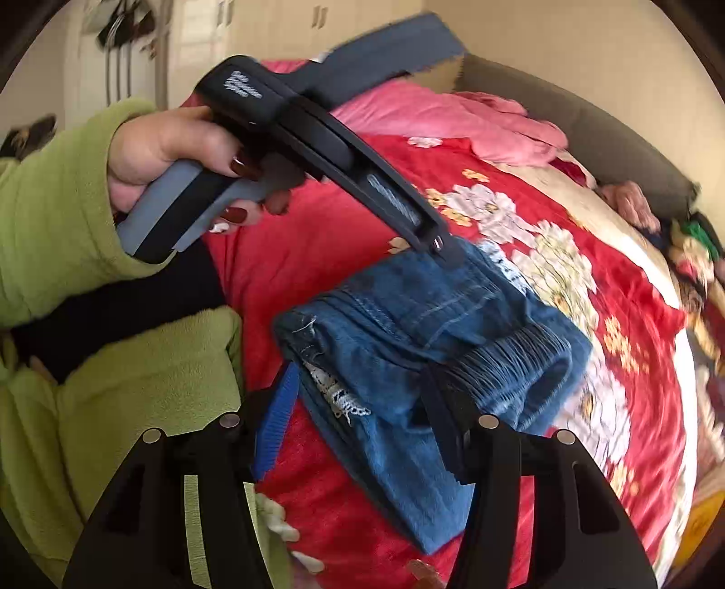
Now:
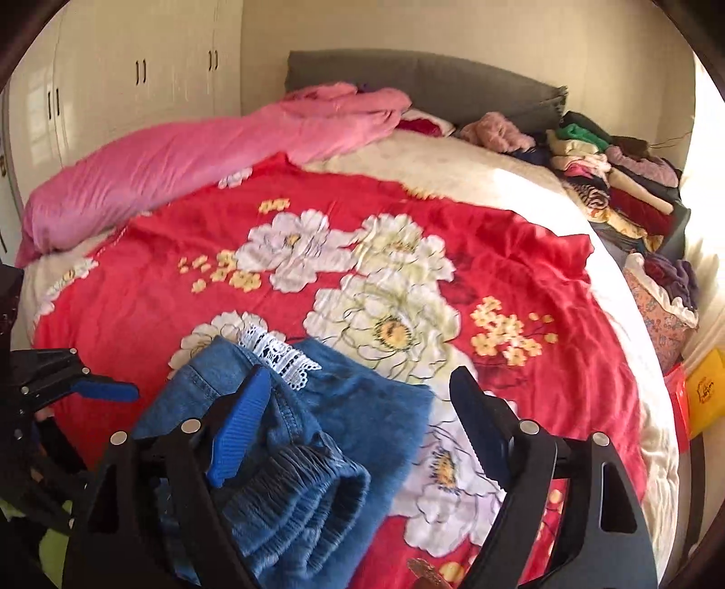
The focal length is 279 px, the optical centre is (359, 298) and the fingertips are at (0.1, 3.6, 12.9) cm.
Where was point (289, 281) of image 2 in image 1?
[494, 233]
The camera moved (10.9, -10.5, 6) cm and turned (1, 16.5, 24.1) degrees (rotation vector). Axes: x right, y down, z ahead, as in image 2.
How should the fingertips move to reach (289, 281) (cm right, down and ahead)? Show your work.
In image 1: (494, 233)
Lens distortion: too large to triangulate
Depth by eye ≈ 30.8 cm
Right of the camera ≈ -8.0 cm
Down from the camera ≈ -1.9 cm
Offset = (right, down, depth) - fingertips = (-8.0, -1.9, 30.8) - (0.1, 3.6, 12.9) = (-8.1, -5.5, 17.9) cm
Would closing now pinch that exact spot? no
